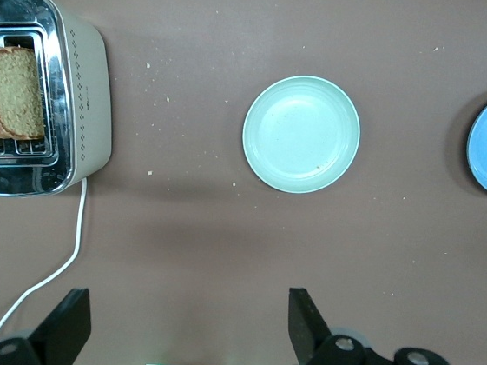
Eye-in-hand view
Which way should you move, and how far in each direction, so you point directly at the bread slice at pixel x=5, y=72? Roughly is fine. Say it as you would aloud.
left by twenty-two centimetres, up by fifteen centimetres
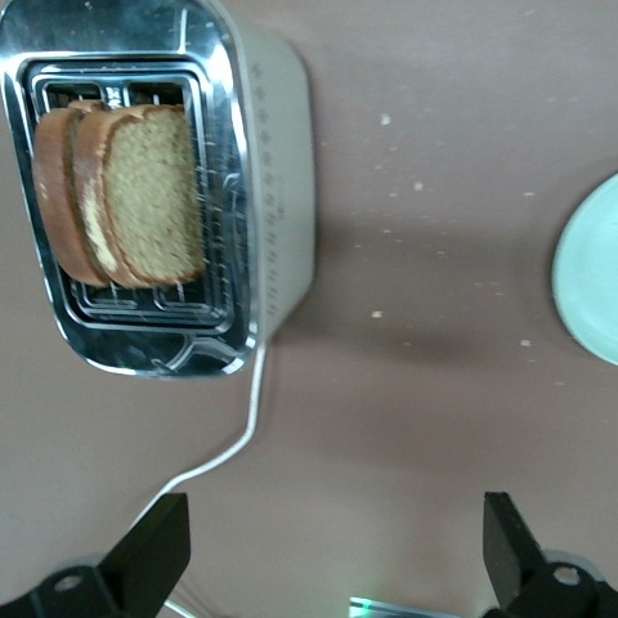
Which way should you move, and how far in each direction, so you point directly at the bread slice at pixel x=131, y=155? Roughly is fine. Say it as you would aloud.
left by twelve centimetres, up by fourteen centimetres
